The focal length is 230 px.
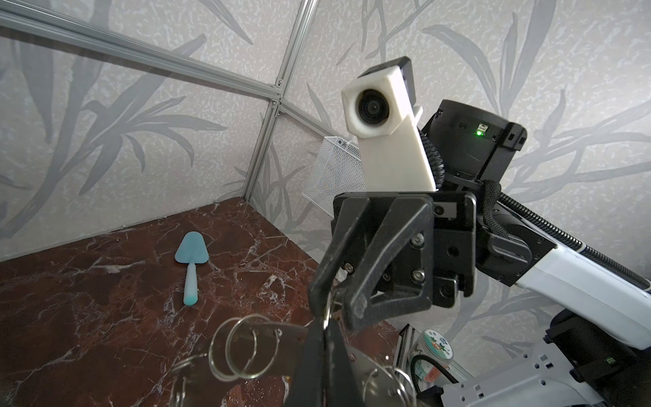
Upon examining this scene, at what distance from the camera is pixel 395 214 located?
0.137 metres

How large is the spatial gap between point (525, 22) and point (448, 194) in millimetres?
595

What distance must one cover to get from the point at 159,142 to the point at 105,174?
0.405 ft

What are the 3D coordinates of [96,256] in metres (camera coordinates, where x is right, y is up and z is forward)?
(-0.477, -0.105, 0.478)

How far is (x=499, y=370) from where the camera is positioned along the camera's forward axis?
36.2 cm

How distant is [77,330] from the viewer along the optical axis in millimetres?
375

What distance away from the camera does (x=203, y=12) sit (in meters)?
0.479

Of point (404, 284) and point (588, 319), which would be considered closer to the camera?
point (404, 284)

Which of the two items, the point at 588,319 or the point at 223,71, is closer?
the point at 588,319

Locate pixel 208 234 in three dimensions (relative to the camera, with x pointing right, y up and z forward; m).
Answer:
(-0.335, -0.086, 0.661)

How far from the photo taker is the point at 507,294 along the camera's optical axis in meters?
0.596

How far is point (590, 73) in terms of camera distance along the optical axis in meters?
0.458

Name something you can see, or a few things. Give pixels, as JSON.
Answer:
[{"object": "flat grey metal keyring", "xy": [285, 340]}]

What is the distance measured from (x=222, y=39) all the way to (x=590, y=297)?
2.456 ft

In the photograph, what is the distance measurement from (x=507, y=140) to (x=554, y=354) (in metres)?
0.320

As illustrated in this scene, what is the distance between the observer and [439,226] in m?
0.158

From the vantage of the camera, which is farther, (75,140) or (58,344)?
(75,140)

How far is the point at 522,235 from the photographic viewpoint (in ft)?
0.715
